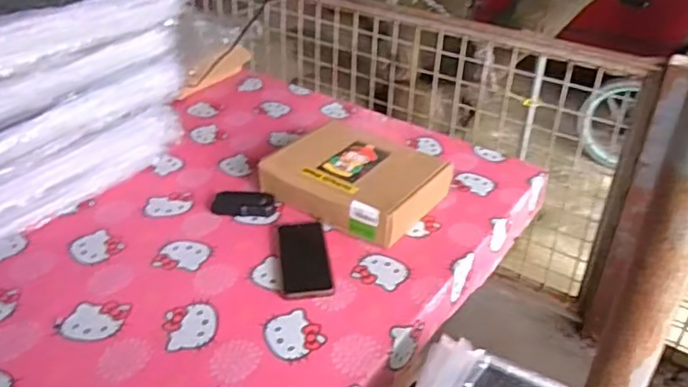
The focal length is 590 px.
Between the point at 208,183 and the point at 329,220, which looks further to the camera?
the point at 208,183

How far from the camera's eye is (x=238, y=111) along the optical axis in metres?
1.432

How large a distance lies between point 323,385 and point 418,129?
74.0 centimetres

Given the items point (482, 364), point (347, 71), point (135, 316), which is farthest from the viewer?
point (347, 71)

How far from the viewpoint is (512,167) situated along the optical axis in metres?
1.212

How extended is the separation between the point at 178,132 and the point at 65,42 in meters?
0.363

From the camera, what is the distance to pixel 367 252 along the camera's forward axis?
0.949 m

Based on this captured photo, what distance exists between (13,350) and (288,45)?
1035 millimetres

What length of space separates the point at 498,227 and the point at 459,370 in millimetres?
397

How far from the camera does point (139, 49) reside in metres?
1.014

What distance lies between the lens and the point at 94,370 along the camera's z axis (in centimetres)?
75.6

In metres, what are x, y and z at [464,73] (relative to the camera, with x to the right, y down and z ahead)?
(0.264, -0.263, 1.276)

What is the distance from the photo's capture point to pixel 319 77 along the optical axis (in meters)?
1.546

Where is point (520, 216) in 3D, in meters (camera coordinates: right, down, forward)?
(0.335, 0.044, 1.109)

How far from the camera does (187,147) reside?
124.2 cm

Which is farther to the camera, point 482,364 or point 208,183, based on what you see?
point 208,183

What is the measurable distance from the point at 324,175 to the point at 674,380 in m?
0.912

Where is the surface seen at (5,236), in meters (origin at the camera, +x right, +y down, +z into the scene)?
(-0.546, 0.069, 0.965)

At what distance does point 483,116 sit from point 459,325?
517mm

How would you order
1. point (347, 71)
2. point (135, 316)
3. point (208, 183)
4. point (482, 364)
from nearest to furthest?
point (482, 364) < point (135, 316) < point (208, 183) < point (347, 71)

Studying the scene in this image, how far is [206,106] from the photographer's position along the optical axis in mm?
1444

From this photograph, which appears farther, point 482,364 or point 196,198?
point 196,198

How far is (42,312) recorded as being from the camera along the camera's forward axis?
84.0 cm
